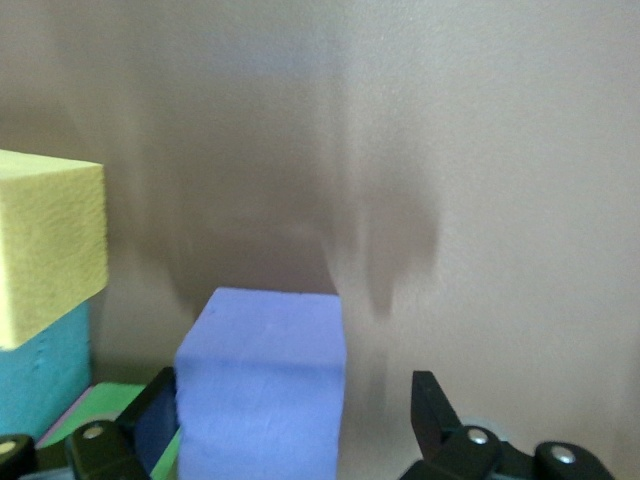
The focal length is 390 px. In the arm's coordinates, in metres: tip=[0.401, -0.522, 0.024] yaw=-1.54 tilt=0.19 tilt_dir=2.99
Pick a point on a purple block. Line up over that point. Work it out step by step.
Purple block: pixel (262, 384)
Spot straight below the gripper: (298, 390)
Error right in the image ≈ -0.009 m
Error up in the image ≈ 0.025 m
Image right, in the arm's axes = (cos(yaw), sin(yaw)) = (cos(-1.54), sin(-1.54)) = (0.031, -1.000)
Image up, in the arm's axes = (-sin(yaw), cos(yaw)) = (1.000, 0.031)
Move = error right × image right + error up × image up = -0.009 × (0.031, -1.000) + 0.025 × (1.000, 0.031) = (0.025, 0.010) m
Target = tip + move = (0.401, -0.522) + (0.025, 0.010) = (0.426, -0.512) m
Length of the move = √(0.025² + 0.010²) = 0.027 m
Lined up before moving (within 0.02 m)? 0.027 ≥ 0.02, so no
